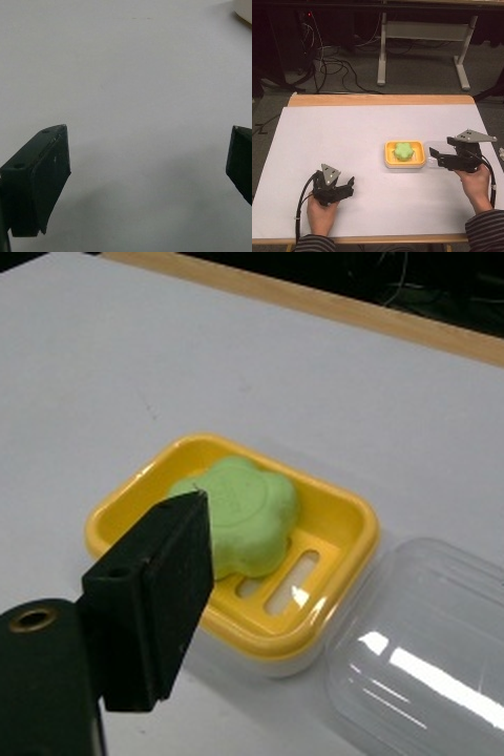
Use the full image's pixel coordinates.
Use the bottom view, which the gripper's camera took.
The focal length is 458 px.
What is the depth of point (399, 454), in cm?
29.9
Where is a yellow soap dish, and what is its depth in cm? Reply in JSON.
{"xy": [353, 517], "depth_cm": 22.8}
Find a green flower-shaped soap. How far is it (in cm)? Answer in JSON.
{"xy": [244, 513], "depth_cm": 21.0}
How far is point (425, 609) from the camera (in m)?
0.225
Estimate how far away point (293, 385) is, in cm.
35.1
